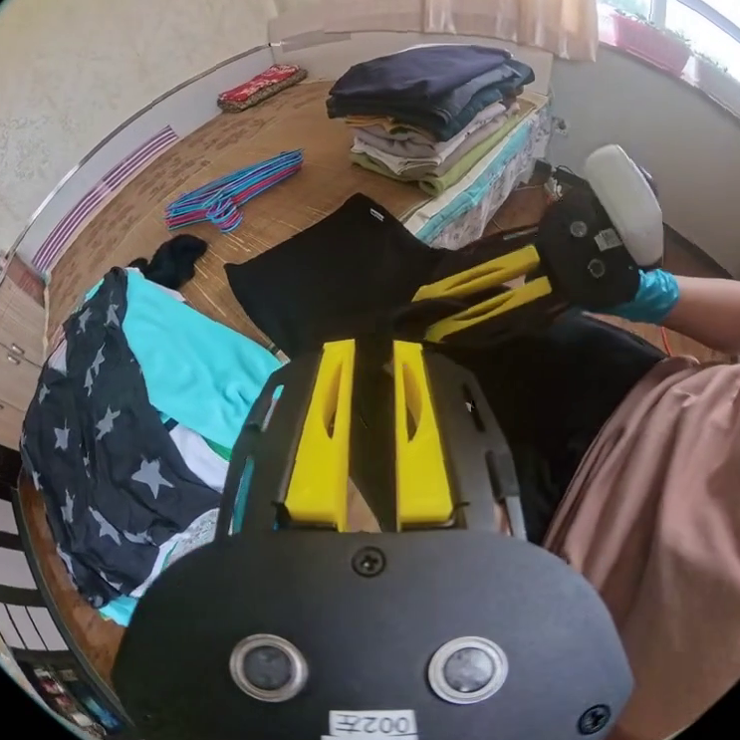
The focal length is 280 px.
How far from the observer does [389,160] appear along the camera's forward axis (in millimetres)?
572

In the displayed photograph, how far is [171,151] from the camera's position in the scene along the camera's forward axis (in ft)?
3.958

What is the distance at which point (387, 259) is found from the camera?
0.484m

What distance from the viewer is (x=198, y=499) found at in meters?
0.385

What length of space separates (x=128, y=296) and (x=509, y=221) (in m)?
1.555

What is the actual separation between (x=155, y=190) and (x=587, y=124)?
7.387ft

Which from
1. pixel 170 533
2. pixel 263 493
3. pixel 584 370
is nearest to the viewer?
pixel 263 493

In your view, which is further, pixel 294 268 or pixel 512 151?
pixel 512 151

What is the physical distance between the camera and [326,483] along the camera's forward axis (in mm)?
70

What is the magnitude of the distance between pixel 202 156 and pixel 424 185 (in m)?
1.217

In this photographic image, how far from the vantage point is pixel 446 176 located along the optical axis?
0.549 metres

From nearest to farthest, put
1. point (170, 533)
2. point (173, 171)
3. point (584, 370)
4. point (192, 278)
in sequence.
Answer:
point (584, 370) < point (170, 533) < point (192, 278) < point (173, 171)

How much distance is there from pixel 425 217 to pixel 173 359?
57.3 centimetres

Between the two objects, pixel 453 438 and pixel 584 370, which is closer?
pixel 453 438

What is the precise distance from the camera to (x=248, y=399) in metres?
0.420

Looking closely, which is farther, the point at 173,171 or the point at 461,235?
the point at 173,171

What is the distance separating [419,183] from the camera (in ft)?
1.886

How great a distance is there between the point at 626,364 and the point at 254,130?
1631 millimetres

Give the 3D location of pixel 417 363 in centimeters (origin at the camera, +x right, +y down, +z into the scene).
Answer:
(1.8, -0.3, 10.5)

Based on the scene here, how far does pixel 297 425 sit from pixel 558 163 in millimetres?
1980

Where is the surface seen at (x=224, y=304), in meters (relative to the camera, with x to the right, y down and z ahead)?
(-0.308, -0.133, 0.538)

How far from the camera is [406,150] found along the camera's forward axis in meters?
0.528

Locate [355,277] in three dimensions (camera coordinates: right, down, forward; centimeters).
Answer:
(-2.7, -16.5, 48.4)
